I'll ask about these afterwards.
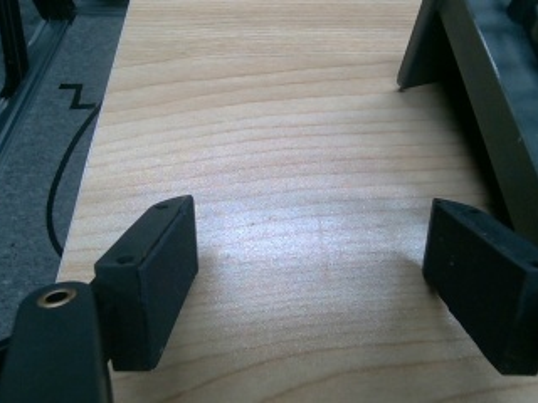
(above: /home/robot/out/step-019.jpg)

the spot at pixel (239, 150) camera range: 13.3 centimeters
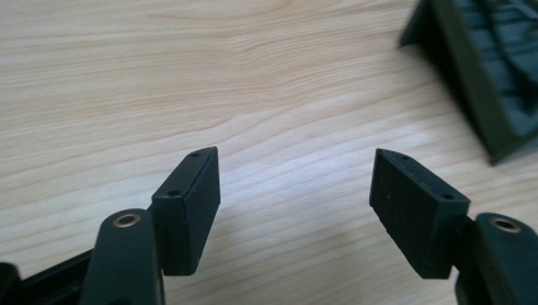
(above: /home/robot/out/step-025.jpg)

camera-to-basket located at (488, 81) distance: 13.6 centimeters
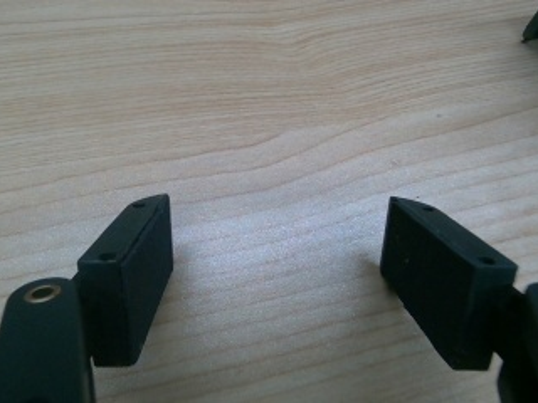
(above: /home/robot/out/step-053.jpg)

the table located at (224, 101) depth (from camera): 14.5 centimeters
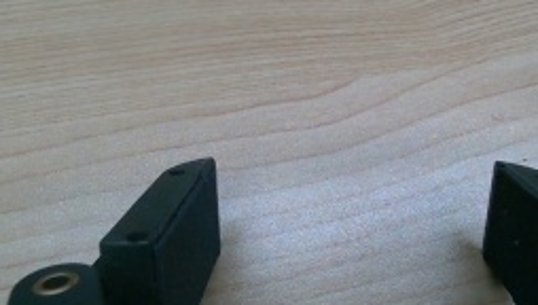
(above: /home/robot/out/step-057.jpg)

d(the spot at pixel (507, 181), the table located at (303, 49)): 7.9 centimeters
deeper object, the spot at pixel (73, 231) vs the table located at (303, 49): the table located at (303, 49)
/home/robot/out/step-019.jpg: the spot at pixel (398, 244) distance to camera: 11.4 centimeters
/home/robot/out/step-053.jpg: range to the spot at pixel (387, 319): 10.8 centimeters
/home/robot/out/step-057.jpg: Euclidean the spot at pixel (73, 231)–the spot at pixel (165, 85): 4.9 centimeters
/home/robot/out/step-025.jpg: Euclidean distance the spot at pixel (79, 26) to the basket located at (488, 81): 23.7 centimeters
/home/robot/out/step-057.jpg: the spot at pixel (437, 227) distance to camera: 11.2 centimeters
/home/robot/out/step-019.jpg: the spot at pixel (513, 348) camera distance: 6.4 centimeters
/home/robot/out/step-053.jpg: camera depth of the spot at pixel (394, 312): 11.0 centimeters
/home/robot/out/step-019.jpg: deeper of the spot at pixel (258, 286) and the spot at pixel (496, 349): the spot at pixel (258, 286)
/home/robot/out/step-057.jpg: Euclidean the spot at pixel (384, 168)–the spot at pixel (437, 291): 3.4 centimeters
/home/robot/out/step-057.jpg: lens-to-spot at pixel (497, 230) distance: 8.7 centimeters
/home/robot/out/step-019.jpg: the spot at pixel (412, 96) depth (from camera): 14.4 centimeters
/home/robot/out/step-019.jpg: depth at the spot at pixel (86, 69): 111.0 centimeters
